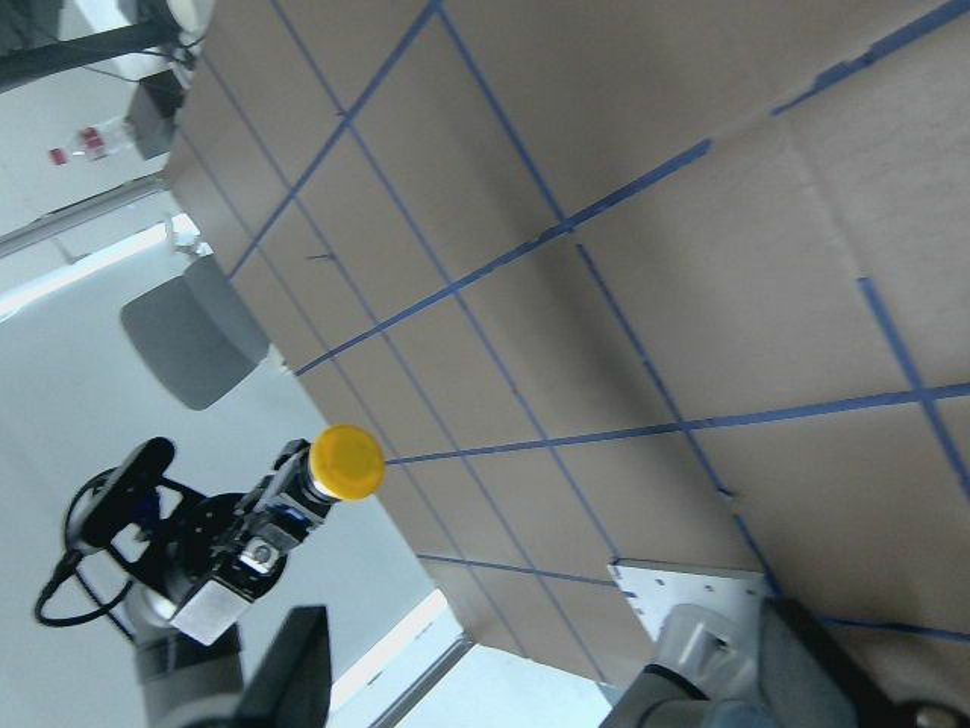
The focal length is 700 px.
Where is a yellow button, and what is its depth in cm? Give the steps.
Pixel: (344, 454)
Edge pixels: (309, 462), (384, 462)
Span in pixels = 384 - 309 = 75 px
Real span ~ 4.9 cm
Distance = focal length * real span / span in pixels = 700 * 4.9 / 75 = 45.7 cm
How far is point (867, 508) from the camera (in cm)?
62.1
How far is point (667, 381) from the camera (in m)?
0.712
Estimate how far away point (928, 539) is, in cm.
59.6
